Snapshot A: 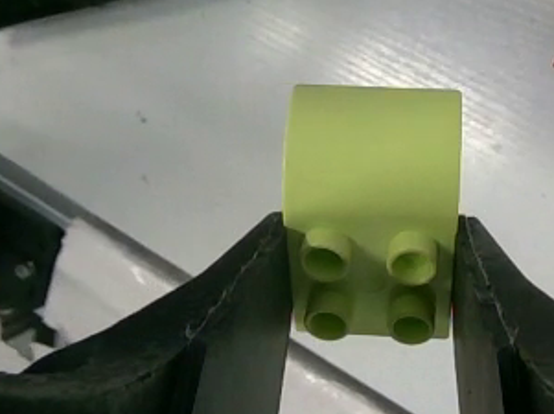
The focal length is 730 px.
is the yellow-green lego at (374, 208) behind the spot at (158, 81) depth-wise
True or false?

false

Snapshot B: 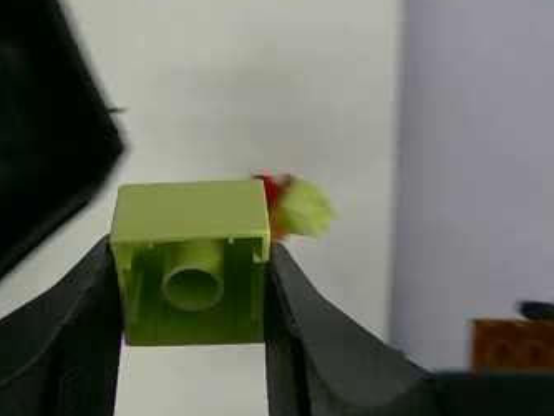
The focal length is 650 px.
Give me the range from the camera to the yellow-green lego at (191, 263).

Approximately 0.126 m.

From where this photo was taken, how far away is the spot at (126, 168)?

The camera is 0.483 m from the spot at (126, 168).

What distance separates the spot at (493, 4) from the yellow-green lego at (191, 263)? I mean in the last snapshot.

Roughly 0.793 m.

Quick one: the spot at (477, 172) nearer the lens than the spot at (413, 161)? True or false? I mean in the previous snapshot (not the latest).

false

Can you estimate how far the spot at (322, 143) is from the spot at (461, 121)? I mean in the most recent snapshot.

0.242 m or so.

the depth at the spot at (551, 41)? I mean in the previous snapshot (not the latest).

0.333 m.

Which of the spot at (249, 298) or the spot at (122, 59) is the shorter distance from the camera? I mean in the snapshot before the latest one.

the spot at (249, 298)

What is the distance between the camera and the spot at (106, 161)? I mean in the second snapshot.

Maybe 0.387 m.

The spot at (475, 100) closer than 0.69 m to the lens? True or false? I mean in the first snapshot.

true

